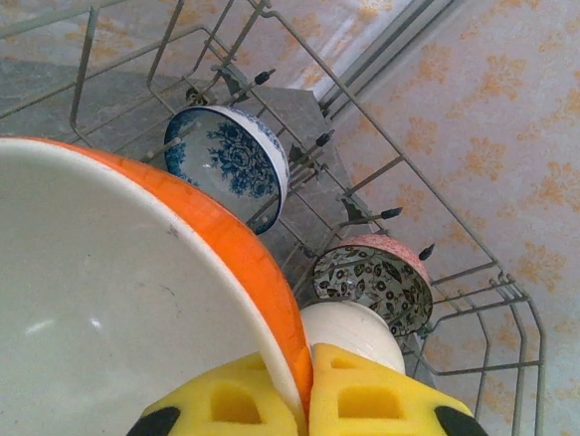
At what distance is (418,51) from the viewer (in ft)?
1.692

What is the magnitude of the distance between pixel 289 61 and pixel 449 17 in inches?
8.22

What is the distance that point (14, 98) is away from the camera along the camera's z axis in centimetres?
35.6

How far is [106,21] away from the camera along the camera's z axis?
37.0 cm

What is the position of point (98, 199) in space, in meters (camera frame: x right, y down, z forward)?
(-0.051, -0.005, 0.106)

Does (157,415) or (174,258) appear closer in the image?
(157,415)

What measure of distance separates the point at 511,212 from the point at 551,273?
8.0 centimetres

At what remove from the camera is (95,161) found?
0.069 meters

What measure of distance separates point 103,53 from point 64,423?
0.380 meters

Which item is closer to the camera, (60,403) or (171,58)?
(60,403)

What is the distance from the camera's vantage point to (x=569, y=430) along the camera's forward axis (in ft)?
1.407

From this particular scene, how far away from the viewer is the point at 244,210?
1.157 ft

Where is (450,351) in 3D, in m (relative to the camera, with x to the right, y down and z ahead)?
(0.225, 0.188, 0.536)

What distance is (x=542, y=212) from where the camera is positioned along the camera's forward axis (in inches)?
16.67

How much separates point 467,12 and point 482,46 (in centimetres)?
4.7

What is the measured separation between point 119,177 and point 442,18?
1.726 ft

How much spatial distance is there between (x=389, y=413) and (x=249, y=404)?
2.5cm

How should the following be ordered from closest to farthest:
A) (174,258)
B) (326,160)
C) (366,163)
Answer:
1. (174,258)
2. (326,160)
3. (366,163)

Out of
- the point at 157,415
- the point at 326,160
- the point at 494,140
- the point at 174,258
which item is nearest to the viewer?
the point at 157,415

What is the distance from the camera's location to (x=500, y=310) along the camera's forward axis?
0.474m

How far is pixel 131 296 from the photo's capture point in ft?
0.419

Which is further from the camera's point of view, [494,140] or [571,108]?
[494,140]

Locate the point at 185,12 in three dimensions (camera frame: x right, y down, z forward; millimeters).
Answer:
(-104, -205, 390)
